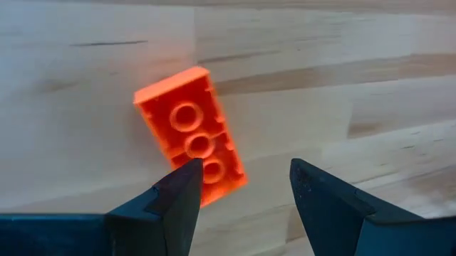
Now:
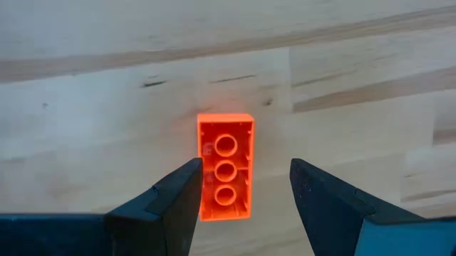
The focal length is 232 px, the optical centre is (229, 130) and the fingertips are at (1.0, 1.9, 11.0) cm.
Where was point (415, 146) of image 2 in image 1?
[332, 139]
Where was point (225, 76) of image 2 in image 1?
[98, 39]
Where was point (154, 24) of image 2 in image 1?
out of view
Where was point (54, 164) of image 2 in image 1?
out of view
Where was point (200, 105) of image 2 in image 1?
[63, 80]
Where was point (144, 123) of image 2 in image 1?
out of view
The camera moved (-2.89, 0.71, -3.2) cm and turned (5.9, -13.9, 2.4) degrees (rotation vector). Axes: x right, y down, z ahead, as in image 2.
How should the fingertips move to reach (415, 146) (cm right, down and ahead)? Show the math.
Same point in image 1: (332, 139)
Lens distortion: small
Without the rotation = (332, 139) rotated by (-5.9, 13.9, -2.4) degrees = (412, 160)
Disparity in y = 160 - 146 = 14 px
Pixels from centre = 160 - 130 = 30 px
Depth = (focal length * move down - pixels from centre * move ahead) / disparity = (232 * 0.71 - 30 * (-3.2)) / 14 = (164.72 - (-96)) / 14 = 260.72 / 14 = 18.6 cm
Right of the camera ≈ 15.1 cm
Down from the camera ≈ 1.3 cm
From the fingertips = (right, down, depth) - fingertips = (15.1, 1.3, 18.6) - (1.0, 1.9, 11.0) = (14.1, -0.6, 7.6) cm
Between the fingers? no
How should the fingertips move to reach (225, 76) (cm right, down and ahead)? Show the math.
Same point in image 1: (98, 39)
Lens distortion: small
Without the rotation = (98, 39) rotated by (-5.9, 13.9, -2.4) degrees = (165, 77)
Disparity in x = 165 - 225 = -60 px
Pixels from centre = 165 - 229 = -64 px
Depth = (focal length * move right - pixels from centre * move ahead) / disparity = (232 * (-2.89) - (-64) * (-3.2)) / (-60) = (-670.48 - 204.8) / (-60) = -875.28 / (-60) = 14.6 cm
Right of the camera = (x - centre x) * depth / focal length = (225 - 229) * 14.6 / 232 = -0.3 cm
Down from the camera = (y - centre y) * depth / focal length = (76 - 130) * 14.6 / 232 = -3.4 cm
From the fingertips = (right, down, depth) - fingertips = (-0.3, -3.4, 14.6) - (1.0, 1.9, 11.0) = (-1.3, -5.3, 3.6) cm
Between the fingers? no
